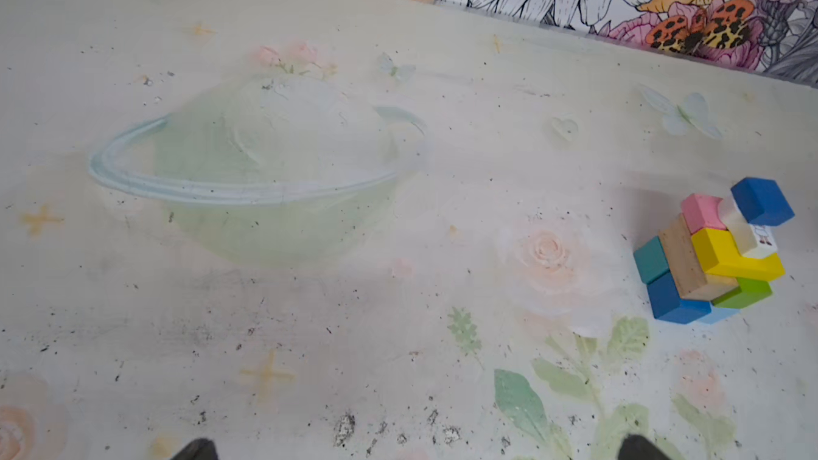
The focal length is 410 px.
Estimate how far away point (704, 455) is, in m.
0.303
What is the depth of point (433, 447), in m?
0.265
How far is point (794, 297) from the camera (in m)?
0.405
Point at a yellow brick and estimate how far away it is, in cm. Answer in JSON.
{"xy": [717, 252], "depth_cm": 30.4}
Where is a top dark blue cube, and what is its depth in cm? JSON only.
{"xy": [765, 209], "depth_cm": 29.5}
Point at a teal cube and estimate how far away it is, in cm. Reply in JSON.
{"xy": [648, 257], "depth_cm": 36.7}
